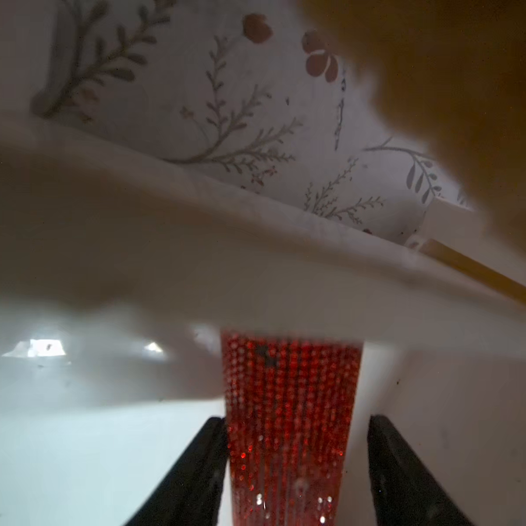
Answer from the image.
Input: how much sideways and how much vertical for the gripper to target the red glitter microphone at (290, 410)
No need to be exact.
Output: left 0 centimetres; up 2 centimetres
